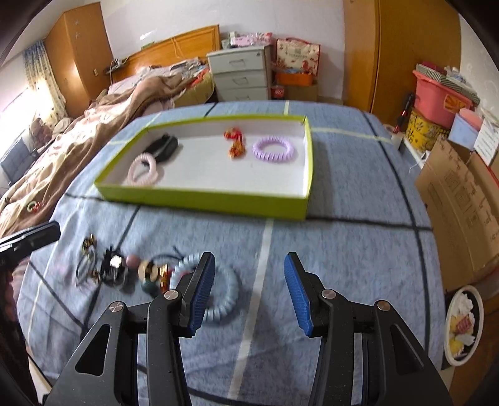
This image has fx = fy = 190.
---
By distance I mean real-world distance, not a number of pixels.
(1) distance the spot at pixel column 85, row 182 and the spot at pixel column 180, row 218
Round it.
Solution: 27 cm
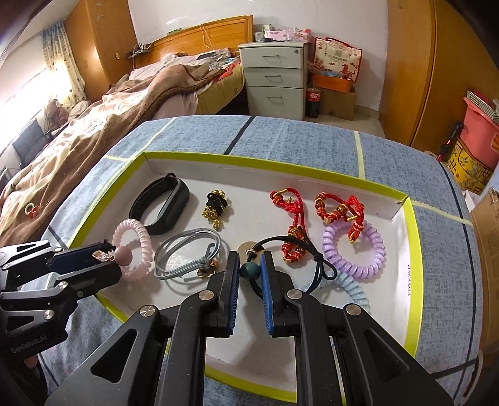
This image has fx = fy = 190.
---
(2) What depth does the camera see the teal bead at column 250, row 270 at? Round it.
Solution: 12 cm
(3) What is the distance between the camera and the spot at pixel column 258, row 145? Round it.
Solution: 22 cm
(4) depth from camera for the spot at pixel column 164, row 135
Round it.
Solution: 28 cm
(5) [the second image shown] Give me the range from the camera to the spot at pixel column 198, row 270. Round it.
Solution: 13 cm
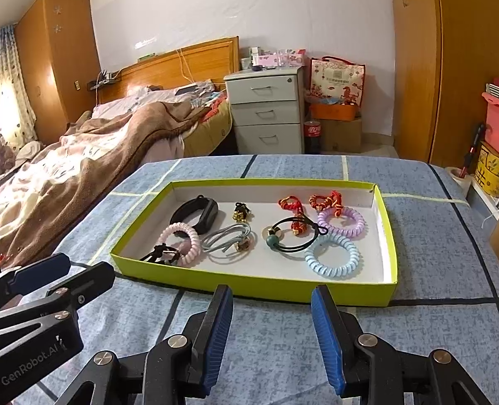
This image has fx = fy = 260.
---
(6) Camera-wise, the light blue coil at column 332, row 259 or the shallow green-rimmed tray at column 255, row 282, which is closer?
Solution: the shallow green-rimmed tray
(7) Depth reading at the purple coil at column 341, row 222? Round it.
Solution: 27 cm
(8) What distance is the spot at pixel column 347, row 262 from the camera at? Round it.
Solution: 23 cm
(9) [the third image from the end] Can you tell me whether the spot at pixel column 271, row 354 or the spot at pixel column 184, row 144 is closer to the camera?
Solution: the spot at pixel column 271, row 354
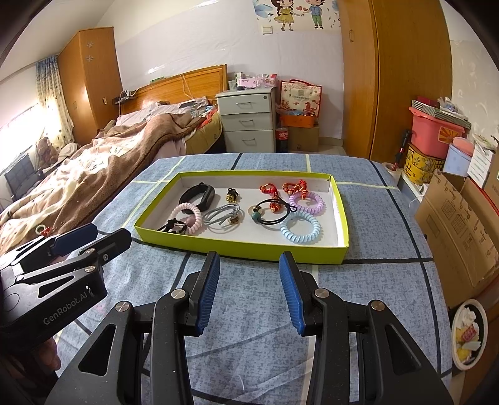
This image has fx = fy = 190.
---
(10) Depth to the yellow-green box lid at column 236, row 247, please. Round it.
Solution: 21 cm
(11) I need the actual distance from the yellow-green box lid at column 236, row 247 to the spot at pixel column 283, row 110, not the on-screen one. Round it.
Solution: 153 cm
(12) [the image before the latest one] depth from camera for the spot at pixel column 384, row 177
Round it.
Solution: 34 cm
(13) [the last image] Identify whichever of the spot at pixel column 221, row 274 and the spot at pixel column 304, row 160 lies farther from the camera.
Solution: the spot at pixel column 304, row 160
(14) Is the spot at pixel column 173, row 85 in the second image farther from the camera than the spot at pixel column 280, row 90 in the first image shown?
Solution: no
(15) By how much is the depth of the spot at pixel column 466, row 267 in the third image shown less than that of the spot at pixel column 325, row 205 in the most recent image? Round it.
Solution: 9 cm
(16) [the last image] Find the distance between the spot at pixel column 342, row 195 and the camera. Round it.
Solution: 29 cm
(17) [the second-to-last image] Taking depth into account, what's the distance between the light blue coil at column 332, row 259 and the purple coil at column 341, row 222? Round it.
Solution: 6 cm
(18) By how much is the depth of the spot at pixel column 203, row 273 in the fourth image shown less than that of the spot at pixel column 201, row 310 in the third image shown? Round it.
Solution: 11 cm
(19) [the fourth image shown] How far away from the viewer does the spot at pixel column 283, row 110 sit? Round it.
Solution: 143 cm
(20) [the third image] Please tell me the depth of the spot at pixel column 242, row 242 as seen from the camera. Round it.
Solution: 26 cm
